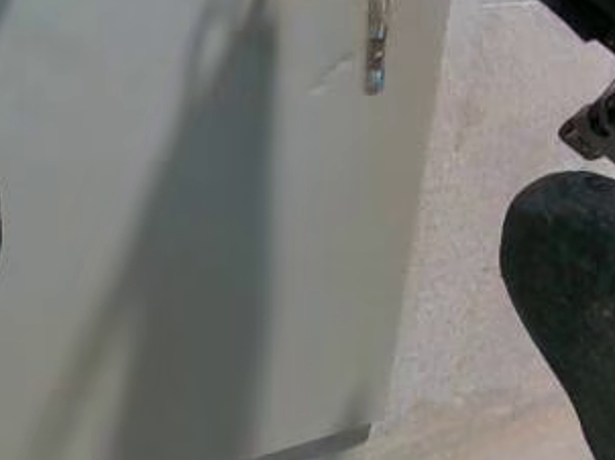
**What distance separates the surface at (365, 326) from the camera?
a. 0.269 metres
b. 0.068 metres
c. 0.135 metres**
a

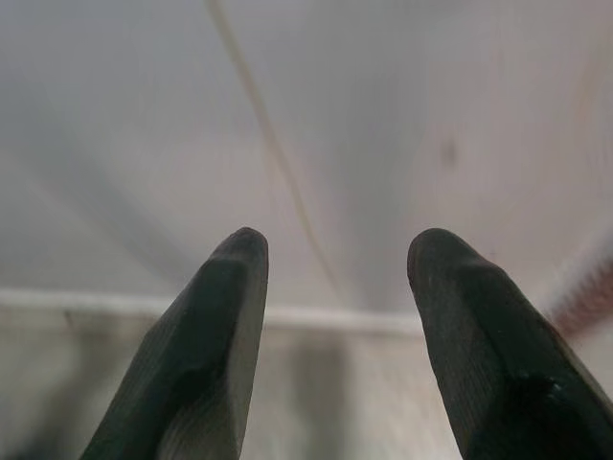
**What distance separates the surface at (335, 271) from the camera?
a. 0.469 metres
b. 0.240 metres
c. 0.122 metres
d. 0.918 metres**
a

